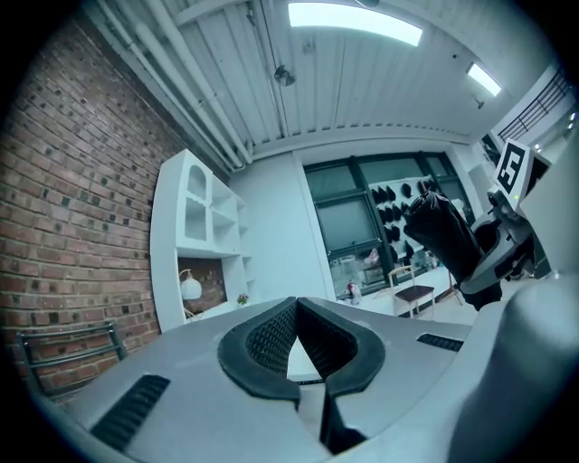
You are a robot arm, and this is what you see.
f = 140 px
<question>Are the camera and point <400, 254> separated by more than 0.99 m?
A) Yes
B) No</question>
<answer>A</answer>
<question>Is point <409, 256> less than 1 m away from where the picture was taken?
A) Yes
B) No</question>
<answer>B</answer>
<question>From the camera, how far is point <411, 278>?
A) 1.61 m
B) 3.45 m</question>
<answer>A</answer>
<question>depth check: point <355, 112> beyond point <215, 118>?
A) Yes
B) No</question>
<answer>A</answer>
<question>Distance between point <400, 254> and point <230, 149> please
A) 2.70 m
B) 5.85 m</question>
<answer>A</answer>
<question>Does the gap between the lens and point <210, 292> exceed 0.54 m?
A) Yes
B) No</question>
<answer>A</answer>
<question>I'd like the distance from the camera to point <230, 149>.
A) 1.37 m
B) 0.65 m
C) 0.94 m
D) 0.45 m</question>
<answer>A</answer>
